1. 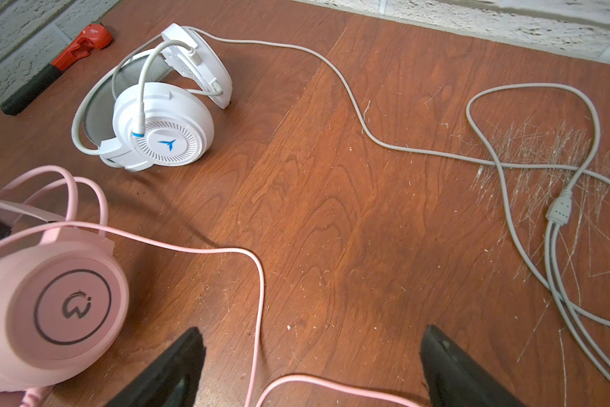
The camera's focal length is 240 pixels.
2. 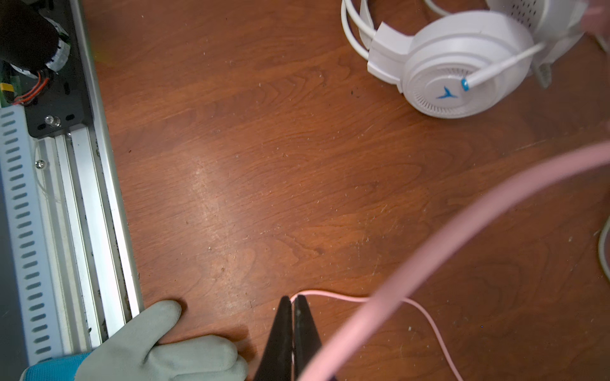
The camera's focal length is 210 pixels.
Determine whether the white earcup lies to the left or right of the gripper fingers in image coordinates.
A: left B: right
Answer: B
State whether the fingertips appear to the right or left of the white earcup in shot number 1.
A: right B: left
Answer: A
